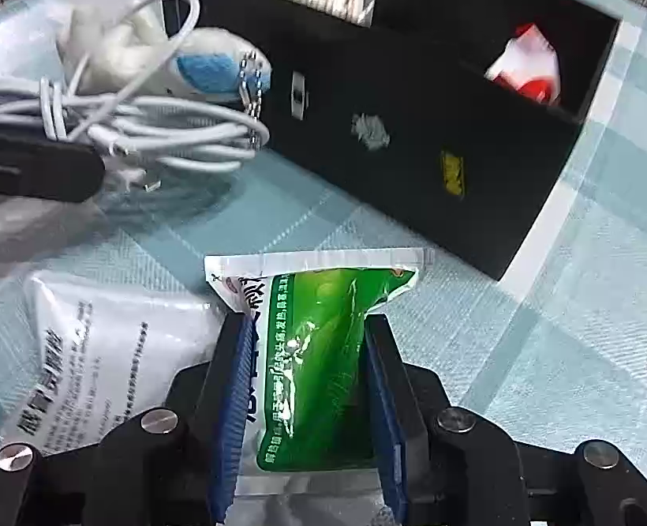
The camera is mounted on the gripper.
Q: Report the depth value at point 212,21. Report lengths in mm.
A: Looks like 170 mm.
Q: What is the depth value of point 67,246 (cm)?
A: Its depth is about 16.6 cm.
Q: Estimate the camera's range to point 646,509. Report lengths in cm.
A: Maybe 5.7 cm.
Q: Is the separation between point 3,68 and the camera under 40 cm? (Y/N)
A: Y.
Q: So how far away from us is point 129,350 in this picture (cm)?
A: Around 13.4 cm.
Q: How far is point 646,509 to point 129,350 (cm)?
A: That's roughly 13.3 cm.
